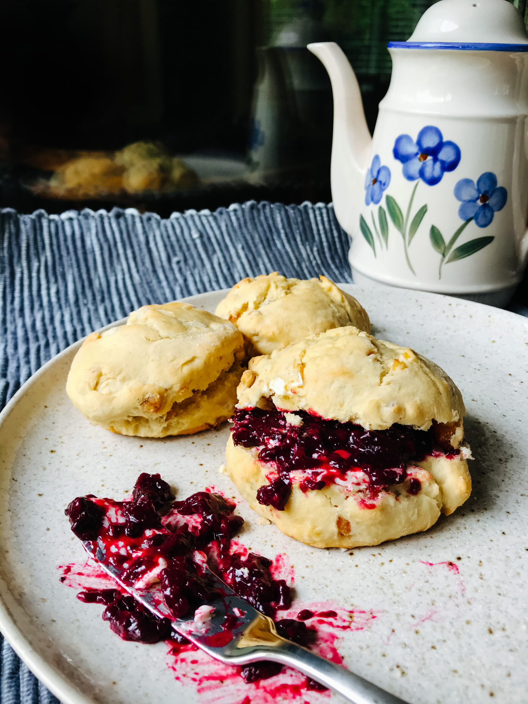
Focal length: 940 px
**Quick check: width of the scone at (348, 440)?**
0.071 meters

**Quick one: depth of the scone at (348, 440)?**
0.280 meters

**What is the maximum extent of the teapot spout?**
0.086 meters

**Give me the direct distance from the jam smear on plate at (176, 564) to the scone at (348, 440).**
0.062 meters

**depth of the teapot spout**
0.426 meters

